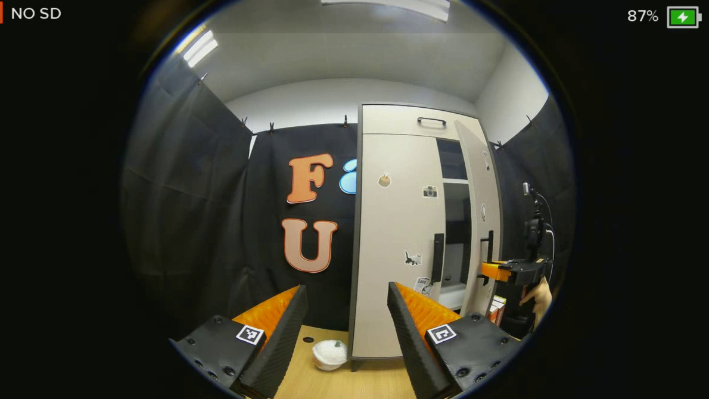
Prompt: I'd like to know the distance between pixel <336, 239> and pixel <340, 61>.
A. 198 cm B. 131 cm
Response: A. 198 cm

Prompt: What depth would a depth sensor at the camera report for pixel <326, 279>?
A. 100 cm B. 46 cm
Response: A. 100 cm

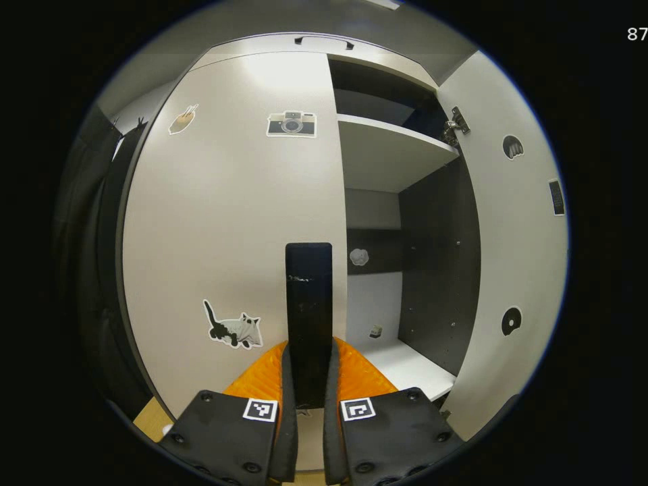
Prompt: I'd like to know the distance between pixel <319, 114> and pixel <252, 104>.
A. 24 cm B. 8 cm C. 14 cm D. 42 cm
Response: B. 8 cm

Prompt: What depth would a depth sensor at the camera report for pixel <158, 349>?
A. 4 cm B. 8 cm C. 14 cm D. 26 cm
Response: C. 14 cm

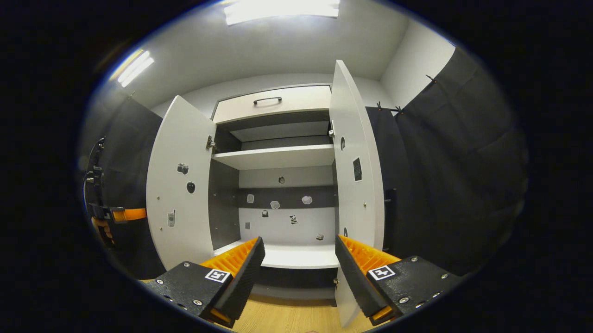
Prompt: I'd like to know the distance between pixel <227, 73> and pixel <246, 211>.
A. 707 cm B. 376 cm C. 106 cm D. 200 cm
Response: D. 200 cm

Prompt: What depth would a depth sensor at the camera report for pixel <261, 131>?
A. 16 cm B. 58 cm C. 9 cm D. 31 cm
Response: B. 58 cm

